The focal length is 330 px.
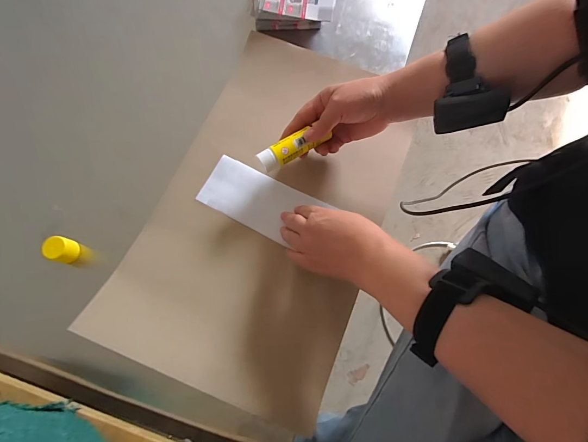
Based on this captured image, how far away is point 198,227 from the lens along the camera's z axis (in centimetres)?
44.7

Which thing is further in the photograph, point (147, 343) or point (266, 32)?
point (266, 32)

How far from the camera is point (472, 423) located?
0.31m

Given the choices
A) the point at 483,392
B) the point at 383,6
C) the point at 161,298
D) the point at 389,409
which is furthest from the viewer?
the point at 383,6

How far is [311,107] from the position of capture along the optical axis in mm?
425

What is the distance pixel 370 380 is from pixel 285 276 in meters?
0.54

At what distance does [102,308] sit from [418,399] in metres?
0.36

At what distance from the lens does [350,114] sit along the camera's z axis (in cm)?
39.4

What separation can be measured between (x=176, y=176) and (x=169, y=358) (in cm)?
24.7

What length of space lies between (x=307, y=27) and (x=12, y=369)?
0.64 m

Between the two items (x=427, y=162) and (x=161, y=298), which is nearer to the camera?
(x=161, y=298)

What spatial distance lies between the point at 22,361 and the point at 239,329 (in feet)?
0.90

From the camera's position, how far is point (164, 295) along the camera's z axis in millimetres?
409

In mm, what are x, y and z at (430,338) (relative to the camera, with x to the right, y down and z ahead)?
(111, 96, 269)

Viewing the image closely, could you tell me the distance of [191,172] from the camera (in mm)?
479

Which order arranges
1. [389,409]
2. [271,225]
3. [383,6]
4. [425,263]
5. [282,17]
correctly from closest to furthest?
[425,263] → [389,409] → [271,225] → [282,17] → [383,6]

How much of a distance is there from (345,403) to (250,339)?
20.16 inches

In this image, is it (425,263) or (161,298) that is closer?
(425,263)

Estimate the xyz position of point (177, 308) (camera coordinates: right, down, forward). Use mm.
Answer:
(-144, 108, 405)

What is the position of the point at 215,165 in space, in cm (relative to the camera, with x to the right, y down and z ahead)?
(-11.6, -8.2, 48.5)

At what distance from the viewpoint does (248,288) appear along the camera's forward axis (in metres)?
0.42

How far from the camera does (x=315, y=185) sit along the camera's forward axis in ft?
1.58

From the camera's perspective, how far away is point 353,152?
0.49 meters
